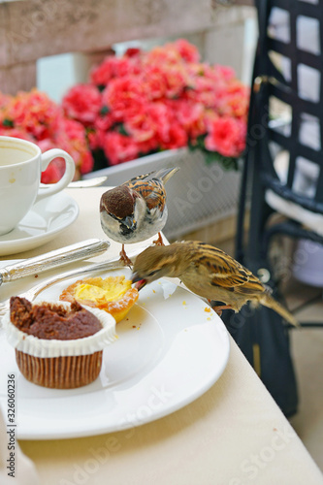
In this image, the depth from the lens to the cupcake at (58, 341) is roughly 23 in.
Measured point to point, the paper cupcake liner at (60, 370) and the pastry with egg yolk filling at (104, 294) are 4 in apart.
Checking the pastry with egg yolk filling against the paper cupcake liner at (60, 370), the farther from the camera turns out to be the pastry with egg yolk filling.
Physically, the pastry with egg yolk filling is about 2 in in length.
